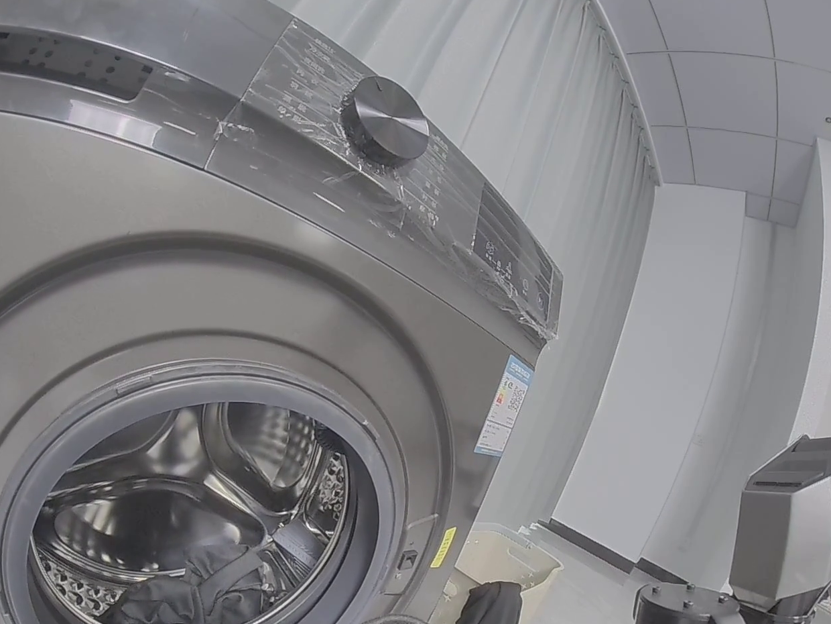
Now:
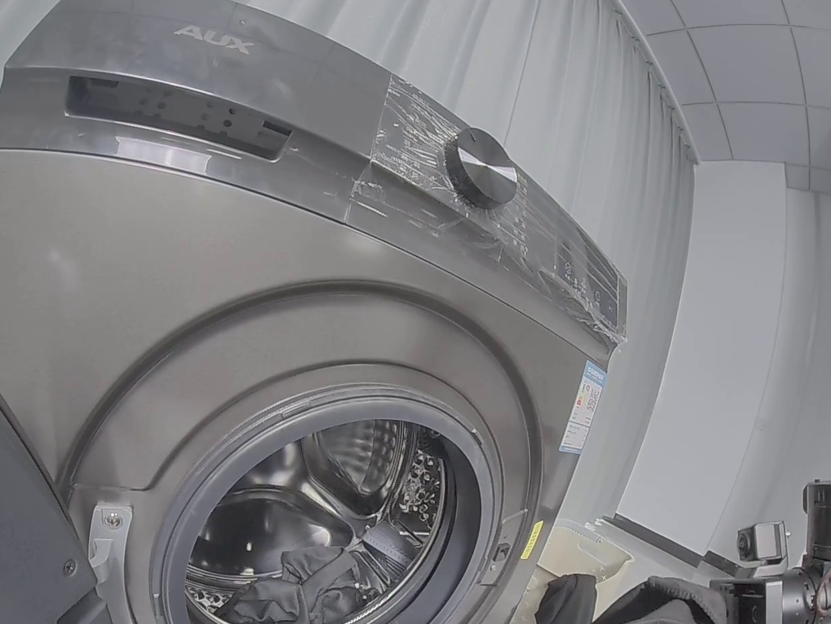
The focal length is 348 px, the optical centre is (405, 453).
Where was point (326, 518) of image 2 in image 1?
[234, 513]
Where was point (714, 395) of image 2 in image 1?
[653, 408]
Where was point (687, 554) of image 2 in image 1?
[620, 561]
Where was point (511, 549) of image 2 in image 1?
[420, 556]
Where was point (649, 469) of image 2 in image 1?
[586, 476]
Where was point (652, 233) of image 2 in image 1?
[605, 247]
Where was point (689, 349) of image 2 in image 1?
[632, 362]
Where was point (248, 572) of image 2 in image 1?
[151, 568]
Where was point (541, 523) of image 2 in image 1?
[454, 530]
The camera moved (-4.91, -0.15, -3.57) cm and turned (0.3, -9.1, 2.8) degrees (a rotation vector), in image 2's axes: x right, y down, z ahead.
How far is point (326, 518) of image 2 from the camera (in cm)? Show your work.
Match in image 1: (234, 513)
Lens distortion: too large to triangulate
Estimated depth ≈ 61.3 cm
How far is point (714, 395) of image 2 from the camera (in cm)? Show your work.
Match in image 1: (653, 408)
Lens distortion: too large to triangulate
Estimated depth ≈ 179.1 cm
